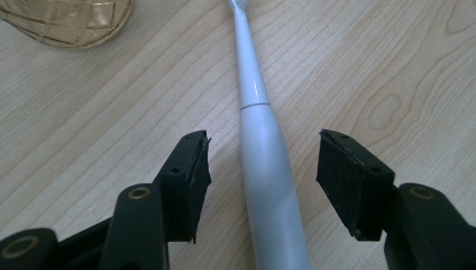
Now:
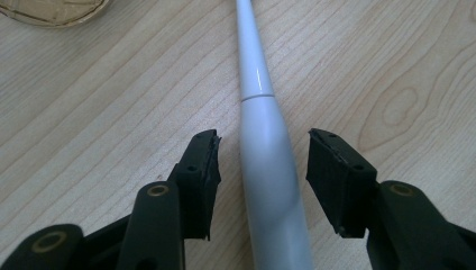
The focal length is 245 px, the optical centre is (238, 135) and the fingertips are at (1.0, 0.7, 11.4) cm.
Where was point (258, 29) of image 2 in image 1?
[255, 46]
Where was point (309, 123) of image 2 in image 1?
[302, 128]
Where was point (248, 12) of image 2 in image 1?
[245, 31]
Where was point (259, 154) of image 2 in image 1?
[257, 157]
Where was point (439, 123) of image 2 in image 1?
[422, 125]
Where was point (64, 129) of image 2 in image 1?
[83, 138]
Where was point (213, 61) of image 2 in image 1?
[216, 74]
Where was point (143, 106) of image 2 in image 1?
[153, 116]
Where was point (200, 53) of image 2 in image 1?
[204, 68]
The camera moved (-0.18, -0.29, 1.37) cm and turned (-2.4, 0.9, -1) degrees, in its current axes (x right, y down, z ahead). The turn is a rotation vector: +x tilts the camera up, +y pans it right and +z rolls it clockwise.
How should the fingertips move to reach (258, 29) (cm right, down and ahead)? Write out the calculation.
Same point in image 1: (255, 46)
Lens distortion: small
With the camera's turn undone = (255, 46) rotated by (2.4, -0.9, 1) degrees = (253, 35)
Shift in y = 35 - 29 = 6 px, too small to triangulate
Estimated depth ≈ 13.0 cm
Right of the camera = (x - centre x) × depth / focal length = (258 - 238) × 13.0 / 245 = 1.1 cm
Down from the camera = (y - centre y) × depth / focal length = (29 - 135) × 13.0 / 245 = -5.6 cm
Offset = (right, down, depth) - fingertips = (1.1, -5.6, 13.0) - (1.0, 0.7, 11.4) = (0.1, -6.3, 1.6) cm
Between the fingers? no
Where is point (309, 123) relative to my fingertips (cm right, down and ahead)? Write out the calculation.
Same point in image 1: (302, 128)
Lens distortion: small, but the shift is too small to rely on once the turn is undone
Estimated depth ≈ 12.5 cm
Right of the camera = (x - centre x) × depth / focal length = (309 - 238) × 12.5 / 245 = 3.6 cm
Down from the camera = (y - centre y) × depth / focal length = (123 - 135) × 12.5 / 245 = -0.6 cm
Offset = (right, down, depth) - fingertips = (3.6, -0.6, 12.5) - (1.0, 0.7, 11.4) = (2.6, -1.3, 1.1) cm
Between the fingers? no
